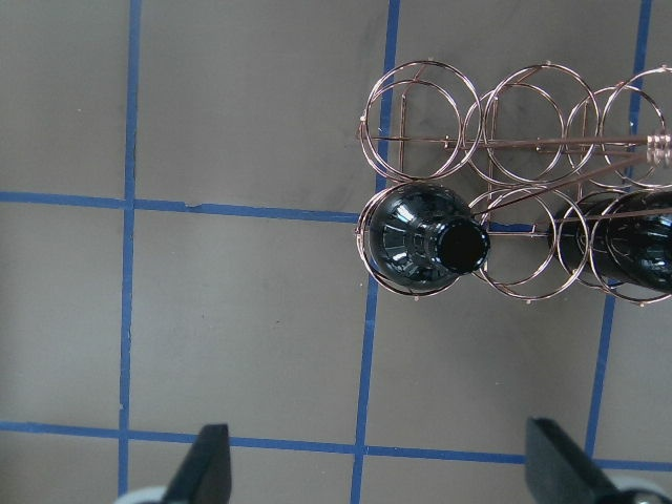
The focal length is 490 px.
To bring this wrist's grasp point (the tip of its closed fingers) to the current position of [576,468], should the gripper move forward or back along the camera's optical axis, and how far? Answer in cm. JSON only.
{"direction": "back", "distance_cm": 4.5}

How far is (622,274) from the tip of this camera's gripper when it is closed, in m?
0.277

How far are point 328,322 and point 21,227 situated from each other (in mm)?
320

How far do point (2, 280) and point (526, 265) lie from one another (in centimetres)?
52.6

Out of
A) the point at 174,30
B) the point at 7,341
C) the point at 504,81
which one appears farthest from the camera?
the point at 7,341

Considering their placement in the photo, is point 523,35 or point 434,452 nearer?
point 523,35

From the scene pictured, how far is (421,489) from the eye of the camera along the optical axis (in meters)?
0.512

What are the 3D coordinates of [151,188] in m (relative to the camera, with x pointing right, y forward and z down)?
(-0.187, 0.476, -0.059)

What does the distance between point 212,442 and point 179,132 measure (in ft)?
1.301

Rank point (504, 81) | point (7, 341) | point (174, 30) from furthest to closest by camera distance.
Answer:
point (7, 341) > point (174, 30) > point (504, 81)

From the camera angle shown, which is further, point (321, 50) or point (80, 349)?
point (80, 349)

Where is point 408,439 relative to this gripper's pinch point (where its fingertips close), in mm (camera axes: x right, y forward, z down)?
(59, 346, 139)

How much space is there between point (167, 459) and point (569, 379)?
1.398ft

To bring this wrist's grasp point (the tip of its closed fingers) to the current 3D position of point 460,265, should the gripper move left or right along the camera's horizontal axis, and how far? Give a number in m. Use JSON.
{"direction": "right", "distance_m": 0.045}

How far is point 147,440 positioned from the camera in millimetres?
506

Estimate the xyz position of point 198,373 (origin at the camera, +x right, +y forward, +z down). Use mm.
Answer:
(-147, 498, 128)

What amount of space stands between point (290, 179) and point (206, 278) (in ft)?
0.429

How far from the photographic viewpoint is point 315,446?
50.7 cm

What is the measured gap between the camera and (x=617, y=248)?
0.345 metres

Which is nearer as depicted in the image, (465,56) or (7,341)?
(465,56)

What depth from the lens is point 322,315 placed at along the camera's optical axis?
1.610 ft

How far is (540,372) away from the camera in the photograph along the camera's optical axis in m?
0.497

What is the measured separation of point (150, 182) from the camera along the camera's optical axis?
475mm

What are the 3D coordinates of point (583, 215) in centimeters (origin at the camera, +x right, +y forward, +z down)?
(18.5, 37.2, -2.5)

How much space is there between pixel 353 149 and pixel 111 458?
0.407 m

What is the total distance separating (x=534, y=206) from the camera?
475mm

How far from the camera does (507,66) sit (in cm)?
46.3
